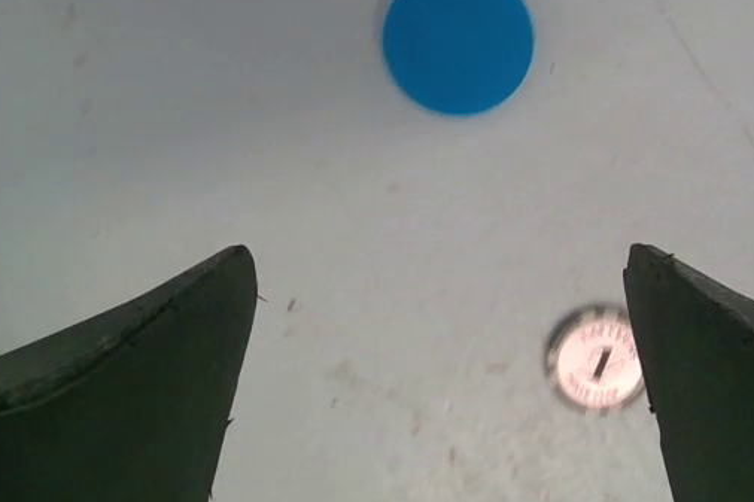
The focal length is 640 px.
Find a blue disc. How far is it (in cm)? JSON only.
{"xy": [458, 33], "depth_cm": 21.4}
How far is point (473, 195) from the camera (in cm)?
22.5
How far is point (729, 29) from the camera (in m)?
0.220
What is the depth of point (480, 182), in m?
0.224
